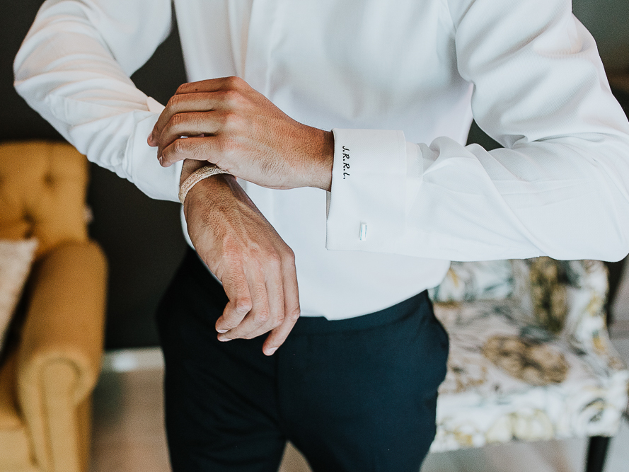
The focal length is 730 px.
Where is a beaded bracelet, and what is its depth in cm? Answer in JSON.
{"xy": [198, 178], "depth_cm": 79.7}
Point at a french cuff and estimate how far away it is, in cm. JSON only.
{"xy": [368, 190], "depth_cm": 71.6}
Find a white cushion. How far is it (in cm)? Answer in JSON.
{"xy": [4, 284], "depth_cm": 174.4}
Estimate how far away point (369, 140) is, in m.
0.716
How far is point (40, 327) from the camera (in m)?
1.596
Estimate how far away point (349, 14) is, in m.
0.857
